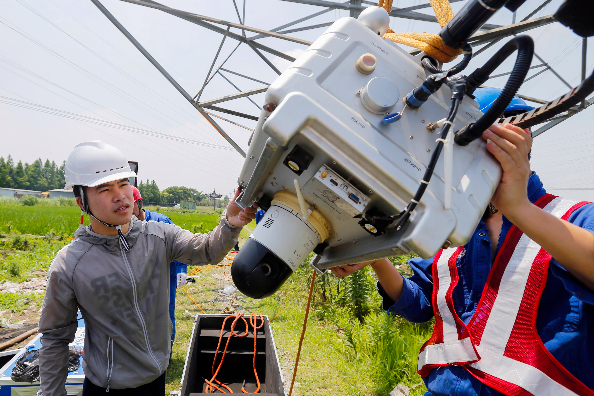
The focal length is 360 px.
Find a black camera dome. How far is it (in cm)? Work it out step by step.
Location: (258, 270)
Edges: (239, 252), (278, 289)
Apparent size = √((278 − 239)² + (289 − 252)²) = 54 px
Real size ≈ 14.1 cm
Distance from the camera = focal length × real size ÷ apparent size = 360 × 14.1 ÷ 54 = 94.0 cm
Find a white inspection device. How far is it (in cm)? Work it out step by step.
Location: (355, 161)
Edges: (248, 294), (424, 54)
Apparent size = √((424 − 248)² + (294 − 54)²) = 298 px
Real size ≈ 65.2 cm
Distance from the camera = focal length × real size ÷ apparent size = 360 × 65.2 ÷ 298 = 78.8 cm
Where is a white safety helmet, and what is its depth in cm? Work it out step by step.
Location: (95, 165)
Edges: (64, 168), (127, 161)
Apparent size = √((127 − 64)² + (168 − 161)²) = 63 px
Real size ≈ 25.3 cm
Distance from the camera = focal length × real size ÷ apparent size = 360 × 25.3 ÷ 63 = 144.6 cm
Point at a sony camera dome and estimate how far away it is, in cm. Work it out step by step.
Location: (277, 247)
Edges: (242, 292), (314, 210)
Apparent size = √((314 − 242)² + (292 − 210)²) = 109 px
Real size ≈ 29.3 cm
Distance from the camera = focal length × real size ÷ apparent size = 360 × 29.3 ÷ 109 = 96.8 cm
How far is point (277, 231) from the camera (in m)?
0.967
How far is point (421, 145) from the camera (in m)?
0.773
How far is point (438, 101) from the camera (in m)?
0.803
